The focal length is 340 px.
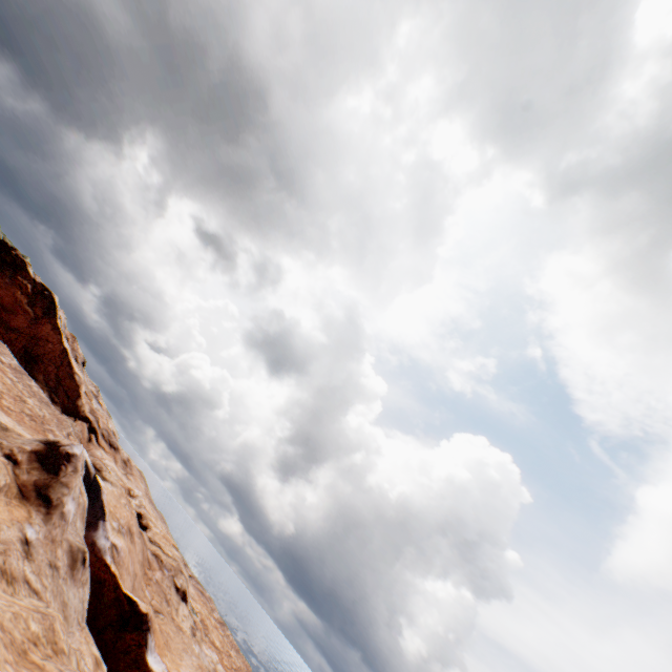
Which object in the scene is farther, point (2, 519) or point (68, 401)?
point (68, 401)

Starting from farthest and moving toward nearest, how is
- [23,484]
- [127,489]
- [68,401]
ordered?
[68,401]
[127,489]
[23,484]

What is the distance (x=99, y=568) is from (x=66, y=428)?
11.9 metres

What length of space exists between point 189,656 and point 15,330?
39505mm

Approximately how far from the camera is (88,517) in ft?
83.6

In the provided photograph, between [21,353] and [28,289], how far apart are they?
9.32 metres

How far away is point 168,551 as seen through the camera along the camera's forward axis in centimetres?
3688

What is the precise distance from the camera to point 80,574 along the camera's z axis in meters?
18.7

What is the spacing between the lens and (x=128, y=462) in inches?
2108

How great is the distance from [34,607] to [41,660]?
285 centimetres

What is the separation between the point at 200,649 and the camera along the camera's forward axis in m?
32.1

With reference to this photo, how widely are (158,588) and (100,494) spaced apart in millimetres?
11883

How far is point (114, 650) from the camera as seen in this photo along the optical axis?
71.2 ft

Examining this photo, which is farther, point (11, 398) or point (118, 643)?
point (11, 398)

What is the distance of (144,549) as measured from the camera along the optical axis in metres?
31.6

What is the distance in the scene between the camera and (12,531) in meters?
14.9

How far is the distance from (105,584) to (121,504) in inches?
282

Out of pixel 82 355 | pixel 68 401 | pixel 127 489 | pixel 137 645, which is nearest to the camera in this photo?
pixel 137 645

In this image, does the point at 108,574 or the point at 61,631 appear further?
the point at 108,574

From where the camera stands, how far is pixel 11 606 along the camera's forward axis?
11570 millimetres

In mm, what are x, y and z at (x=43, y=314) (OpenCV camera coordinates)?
(-37206, -2739, 42750)

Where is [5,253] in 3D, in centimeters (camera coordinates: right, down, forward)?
(-4208, -1050, 4281)

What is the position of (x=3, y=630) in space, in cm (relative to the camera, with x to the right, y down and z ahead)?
(-1011, 896, 1023)
